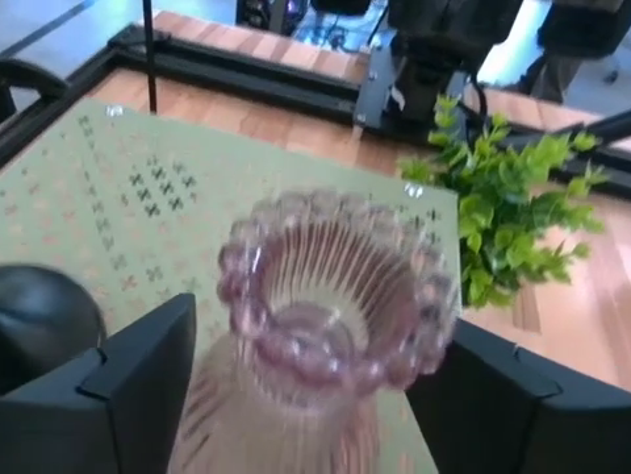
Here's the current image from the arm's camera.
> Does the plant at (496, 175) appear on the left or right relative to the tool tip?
right
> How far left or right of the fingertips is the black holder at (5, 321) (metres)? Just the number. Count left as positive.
0.087
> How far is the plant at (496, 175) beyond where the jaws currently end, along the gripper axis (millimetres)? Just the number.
129
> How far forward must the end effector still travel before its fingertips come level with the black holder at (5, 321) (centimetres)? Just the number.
1.7
